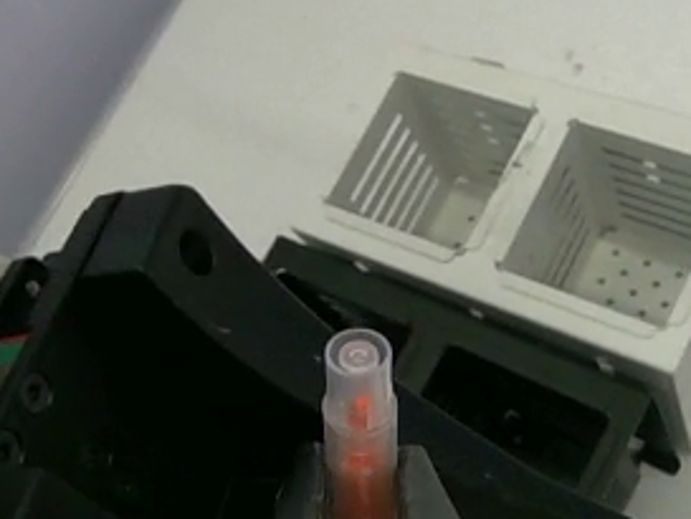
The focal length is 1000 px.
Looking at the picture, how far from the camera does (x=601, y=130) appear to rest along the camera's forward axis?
428 millimetres

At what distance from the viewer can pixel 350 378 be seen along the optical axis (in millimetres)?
120

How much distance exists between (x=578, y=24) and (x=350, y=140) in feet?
0.70

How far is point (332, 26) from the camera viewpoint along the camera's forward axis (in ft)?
2.24

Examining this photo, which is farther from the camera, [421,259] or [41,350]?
[421,259]

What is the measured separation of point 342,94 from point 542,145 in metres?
0.25

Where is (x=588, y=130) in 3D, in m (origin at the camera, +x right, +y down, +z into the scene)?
(0.105, -0.055, 0.433)

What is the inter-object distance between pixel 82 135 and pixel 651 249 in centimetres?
45.1

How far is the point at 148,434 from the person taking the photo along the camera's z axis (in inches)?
6.15

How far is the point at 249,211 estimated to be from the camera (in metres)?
0.65

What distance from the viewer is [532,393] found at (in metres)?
0.41

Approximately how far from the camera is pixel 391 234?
17.45 inches

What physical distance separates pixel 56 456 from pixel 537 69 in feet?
1.69

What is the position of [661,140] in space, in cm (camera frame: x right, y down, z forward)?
(13.1, -4.9, 41.4)

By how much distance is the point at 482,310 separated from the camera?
0.42 meters

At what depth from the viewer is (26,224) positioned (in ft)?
2.50

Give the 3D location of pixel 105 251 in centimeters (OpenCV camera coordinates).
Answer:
(-3.6, -0.1, 15.1)

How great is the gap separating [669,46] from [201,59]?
1.053 feet
